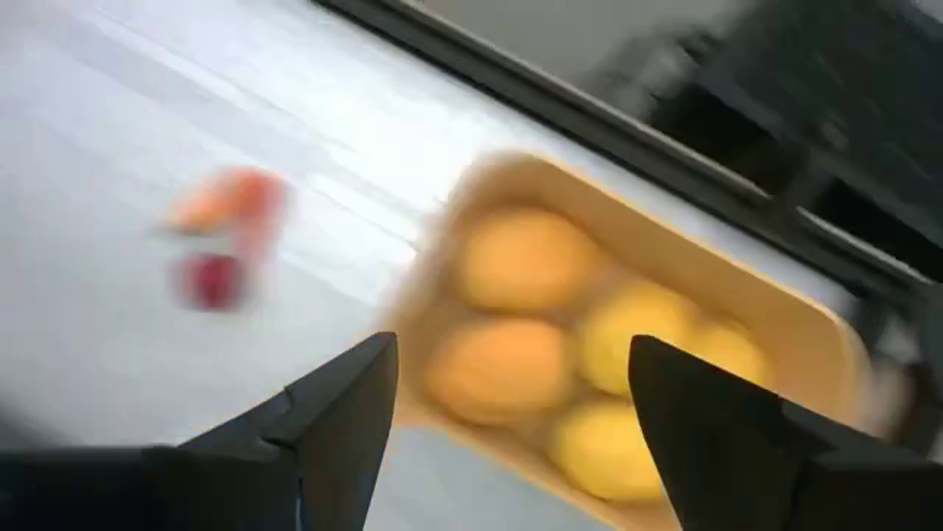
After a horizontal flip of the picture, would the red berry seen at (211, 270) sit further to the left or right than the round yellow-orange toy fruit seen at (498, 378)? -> right
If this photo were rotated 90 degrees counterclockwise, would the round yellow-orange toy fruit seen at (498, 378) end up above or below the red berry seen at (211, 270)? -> above
